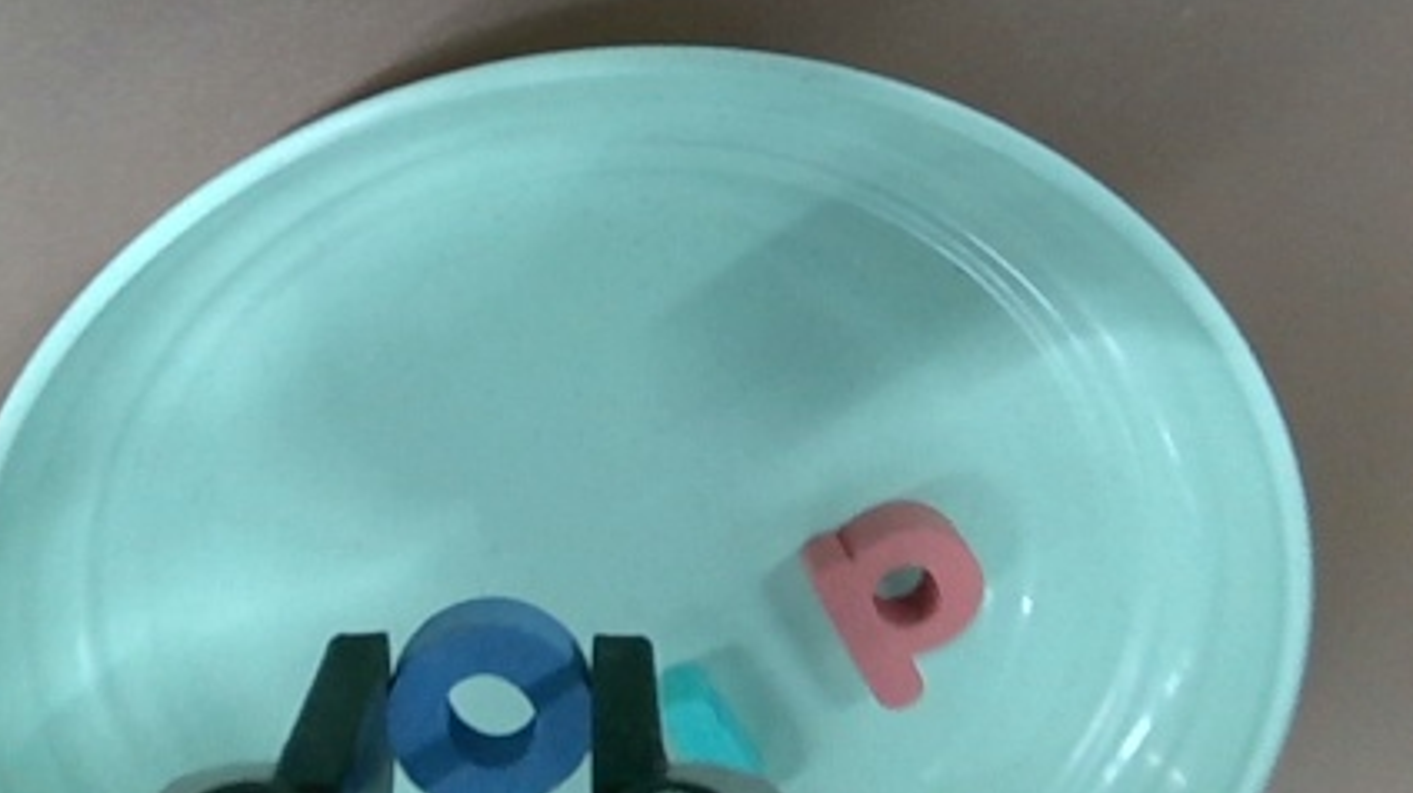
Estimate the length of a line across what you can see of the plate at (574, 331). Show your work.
Real span: about 17.9 cm
Opposite edges: (0, 414), (1305, 530)
Apparent span = sqrt((1305 - 0)^2 + (530 - 414)^2) = 1310 px
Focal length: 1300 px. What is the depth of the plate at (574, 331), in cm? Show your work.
Depth = focal length * real span / apparent span = 1300 * 17.9 / 1310 = 17.8 cm
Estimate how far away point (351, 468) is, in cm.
19.6
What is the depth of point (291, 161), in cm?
15.5
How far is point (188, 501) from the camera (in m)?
0.194
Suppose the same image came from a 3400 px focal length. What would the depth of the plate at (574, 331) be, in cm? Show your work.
Depth = focal length * real span / apparent span = 3400 * 17.9 / 1310 = 46.5 cm
